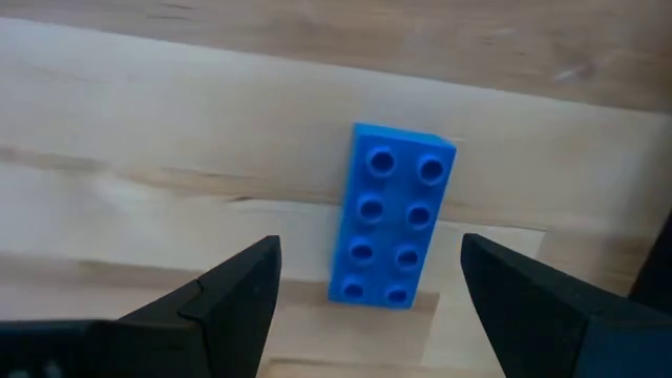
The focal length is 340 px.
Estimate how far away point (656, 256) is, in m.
0.154
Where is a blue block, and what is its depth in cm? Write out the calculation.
Pixel: (394, 214)
Endpoints: (377, 305), (406, 130)
Apparent span = sqrt((406 - 377)**2 + (305 - 130)**2) = 177 px
Real span ~ 7.3 cm
Distance = focal length * real span / apparent span = 340 * 7.3 / 177 = 14.0 cm
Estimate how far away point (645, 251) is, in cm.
15.6
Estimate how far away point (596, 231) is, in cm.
15.1
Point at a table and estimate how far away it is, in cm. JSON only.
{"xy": [159, 105], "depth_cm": 12.3}
